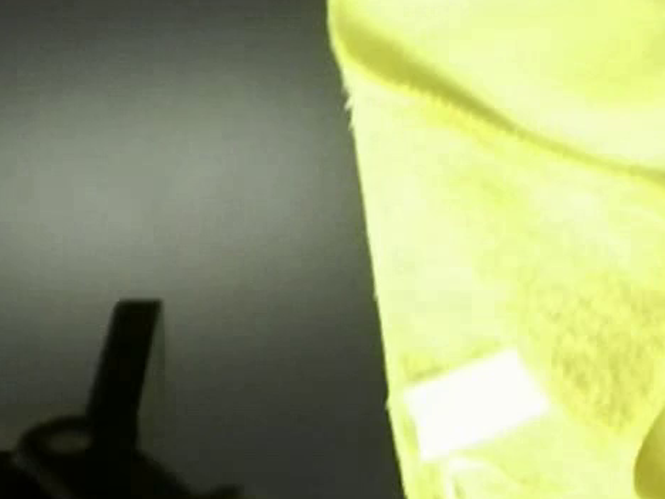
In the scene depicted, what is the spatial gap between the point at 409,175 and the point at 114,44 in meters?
0.120

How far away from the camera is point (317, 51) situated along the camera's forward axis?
0.308 meters

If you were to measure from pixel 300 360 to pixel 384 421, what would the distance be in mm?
32

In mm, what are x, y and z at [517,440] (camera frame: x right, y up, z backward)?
(49, -50, -285)

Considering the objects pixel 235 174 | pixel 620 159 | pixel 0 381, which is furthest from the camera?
pixel 0 381

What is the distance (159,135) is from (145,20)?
0.039 metres

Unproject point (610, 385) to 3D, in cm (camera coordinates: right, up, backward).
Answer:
(7.0, -3.4, -27.3)

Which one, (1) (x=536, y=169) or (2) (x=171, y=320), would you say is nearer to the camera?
(1) (x=536, y=169)

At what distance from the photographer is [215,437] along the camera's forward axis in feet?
1.102

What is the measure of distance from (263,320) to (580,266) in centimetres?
9.9

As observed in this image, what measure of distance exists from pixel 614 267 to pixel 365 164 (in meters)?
0.074

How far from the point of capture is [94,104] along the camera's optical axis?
352mm

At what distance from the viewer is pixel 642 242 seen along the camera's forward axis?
10.59 inches

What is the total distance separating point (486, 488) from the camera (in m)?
0.291

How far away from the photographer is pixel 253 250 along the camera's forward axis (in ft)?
1.063

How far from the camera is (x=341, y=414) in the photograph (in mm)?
312

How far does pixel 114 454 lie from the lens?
0.114 meters

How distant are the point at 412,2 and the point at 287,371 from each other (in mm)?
116

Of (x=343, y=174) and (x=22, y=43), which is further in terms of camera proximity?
(x=22, y=43)

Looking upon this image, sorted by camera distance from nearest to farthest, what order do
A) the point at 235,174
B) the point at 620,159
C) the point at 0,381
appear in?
the point at 620,159 < the point at 235,174 < the point at 0,381

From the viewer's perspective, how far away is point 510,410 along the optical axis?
28.4 centimetres

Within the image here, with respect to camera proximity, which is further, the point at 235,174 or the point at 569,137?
the point at 235,174

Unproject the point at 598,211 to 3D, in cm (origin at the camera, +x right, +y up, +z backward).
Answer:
(6.8, 1.0, -27.4)
